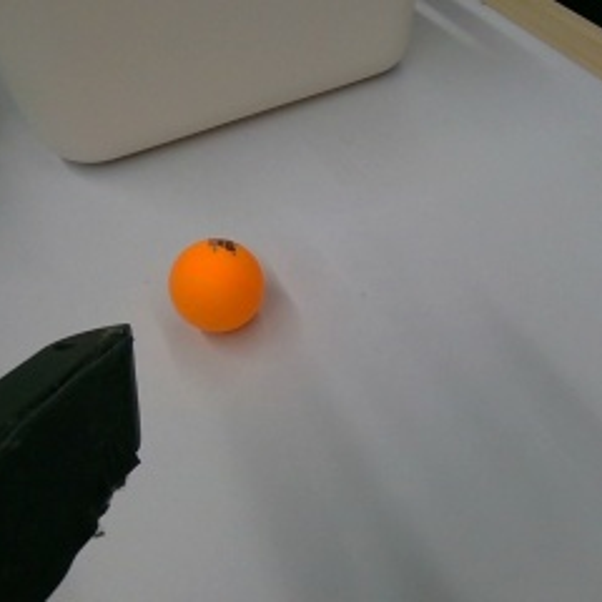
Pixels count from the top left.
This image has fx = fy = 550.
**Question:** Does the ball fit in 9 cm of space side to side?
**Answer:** Yes

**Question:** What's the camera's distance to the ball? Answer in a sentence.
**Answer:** In this image, the depth of the ball is roughly 21.9 cm.

